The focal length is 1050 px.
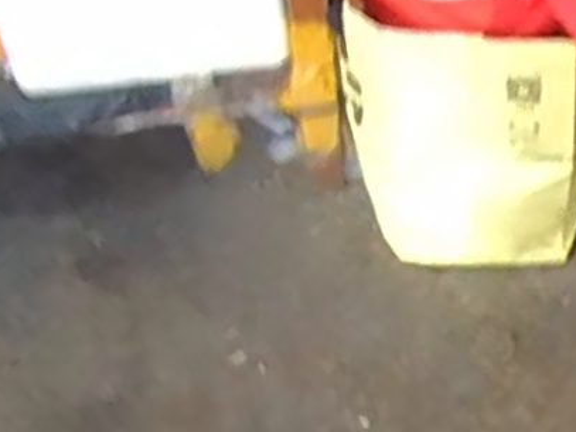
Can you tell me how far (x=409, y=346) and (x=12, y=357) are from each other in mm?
367

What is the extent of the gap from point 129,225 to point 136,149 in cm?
8.4

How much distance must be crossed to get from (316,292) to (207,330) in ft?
0.373

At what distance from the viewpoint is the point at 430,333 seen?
987 millimetres

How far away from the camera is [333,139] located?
1.065 m

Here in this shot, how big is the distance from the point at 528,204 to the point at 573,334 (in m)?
0.127

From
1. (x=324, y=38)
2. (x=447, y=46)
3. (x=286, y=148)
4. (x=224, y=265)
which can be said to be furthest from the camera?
(x=286, y=148)

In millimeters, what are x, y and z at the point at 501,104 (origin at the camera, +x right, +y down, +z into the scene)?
(185, -97, 896)

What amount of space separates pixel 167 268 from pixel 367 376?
9.80 inches

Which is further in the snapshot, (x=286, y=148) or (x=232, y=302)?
(x=286, y=148)

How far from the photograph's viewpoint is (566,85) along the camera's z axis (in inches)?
34.01

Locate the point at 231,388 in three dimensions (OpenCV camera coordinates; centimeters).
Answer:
(-5.1, 15.5, 95.5)

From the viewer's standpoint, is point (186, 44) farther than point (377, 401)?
Yes

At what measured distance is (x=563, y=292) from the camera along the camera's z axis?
997mm

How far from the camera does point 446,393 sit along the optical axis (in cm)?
93.3

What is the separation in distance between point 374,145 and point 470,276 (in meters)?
0.165

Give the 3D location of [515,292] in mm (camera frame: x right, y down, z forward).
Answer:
(221, 74, 1012)

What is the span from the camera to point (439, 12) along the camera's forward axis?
2.895 ft

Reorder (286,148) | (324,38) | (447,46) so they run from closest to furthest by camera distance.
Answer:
(447,46), (324,38), (286,148)

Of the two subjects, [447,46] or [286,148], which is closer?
[447,46]

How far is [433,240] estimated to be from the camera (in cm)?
100.3

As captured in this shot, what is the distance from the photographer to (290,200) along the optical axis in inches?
44.88

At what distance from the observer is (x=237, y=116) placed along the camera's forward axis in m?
1.022
